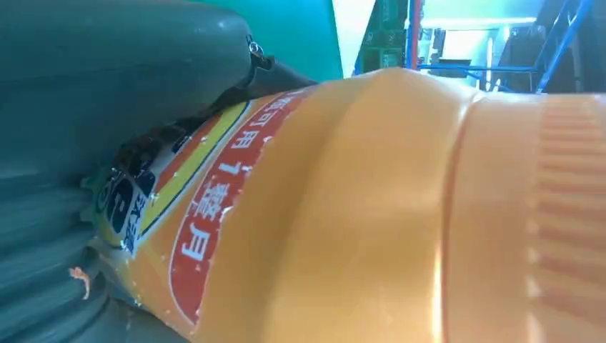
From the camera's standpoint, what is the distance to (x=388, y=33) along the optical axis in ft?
8.586

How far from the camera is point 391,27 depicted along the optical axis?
257.6cm
